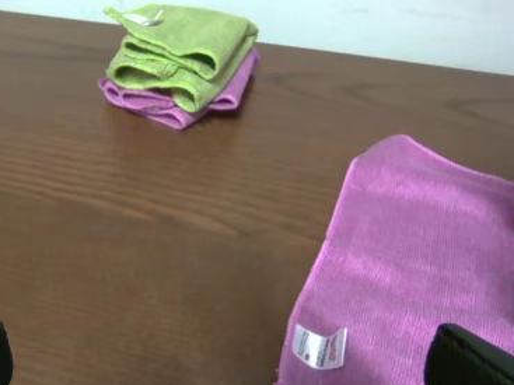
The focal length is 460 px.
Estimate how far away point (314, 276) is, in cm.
30.3
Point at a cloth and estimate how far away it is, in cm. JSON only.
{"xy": [455, 245], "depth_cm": 33.2}
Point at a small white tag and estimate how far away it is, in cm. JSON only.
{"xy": [318, 350], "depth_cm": 26.3}
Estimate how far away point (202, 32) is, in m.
0.439
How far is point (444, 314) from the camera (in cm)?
28.6
